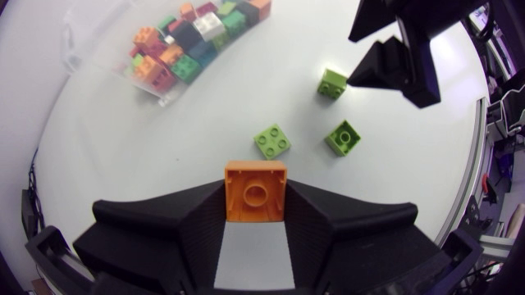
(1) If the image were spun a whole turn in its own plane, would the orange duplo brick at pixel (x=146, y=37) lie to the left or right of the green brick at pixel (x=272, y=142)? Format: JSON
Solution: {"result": "left"}
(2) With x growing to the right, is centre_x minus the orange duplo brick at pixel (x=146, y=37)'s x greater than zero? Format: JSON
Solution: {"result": "yes"}
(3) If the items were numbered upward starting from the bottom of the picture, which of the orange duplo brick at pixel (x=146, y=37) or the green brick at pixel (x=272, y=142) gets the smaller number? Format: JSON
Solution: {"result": "the green brick"}
